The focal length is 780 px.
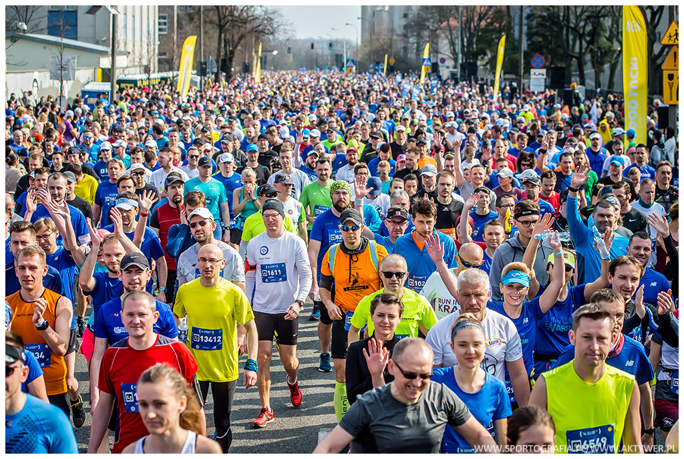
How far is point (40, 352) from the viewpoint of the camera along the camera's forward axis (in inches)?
224

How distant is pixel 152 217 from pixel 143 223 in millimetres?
1326

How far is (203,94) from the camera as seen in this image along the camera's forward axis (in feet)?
139

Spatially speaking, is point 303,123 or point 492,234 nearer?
point 492,234

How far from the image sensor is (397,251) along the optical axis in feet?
23.0

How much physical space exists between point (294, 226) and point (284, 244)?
187 centimetres

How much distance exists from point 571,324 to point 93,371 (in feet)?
11.1

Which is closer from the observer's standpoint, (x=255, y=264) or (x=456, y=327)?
(x=456, y=327)

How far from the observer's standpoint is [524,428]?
3852 millimetres

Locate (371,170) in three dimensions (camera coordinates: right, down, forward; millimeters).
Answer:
(501, -1013, 13500)

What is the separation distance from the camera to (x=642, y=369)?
16.7ft

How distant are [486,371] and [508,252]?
6.37ft

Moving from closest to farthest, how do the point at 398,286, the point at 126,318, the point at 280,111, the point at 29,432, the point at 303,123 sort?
the point at 29,432 < the point at 126,318 < the point at 398,286 < the point at 303,123 < the point at 280,111

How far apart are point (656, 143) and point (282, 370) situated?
10.5m

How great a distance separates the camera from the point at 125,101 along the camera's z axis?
99.8 feet

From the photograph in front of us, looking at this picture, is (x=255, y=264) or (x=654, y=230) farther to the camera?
(x=654, y=230)

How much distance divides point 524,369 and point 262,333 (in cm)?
258

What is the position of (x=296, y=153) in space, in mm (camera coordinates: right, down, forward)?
(-918, -1550, 15945)

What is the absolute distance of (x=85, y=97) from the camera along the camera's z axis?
36750mm

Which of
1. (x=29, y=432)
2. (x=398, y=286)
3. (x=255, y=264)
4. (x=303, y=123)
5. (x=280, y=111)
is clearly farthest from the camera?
(x=280, y=111)

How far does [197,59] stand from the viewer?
243ft

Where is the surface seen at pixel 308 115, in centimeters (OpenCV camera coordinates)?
(-101, -340, 2344)

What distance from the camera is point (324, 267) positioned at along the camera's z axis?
23.0 feet
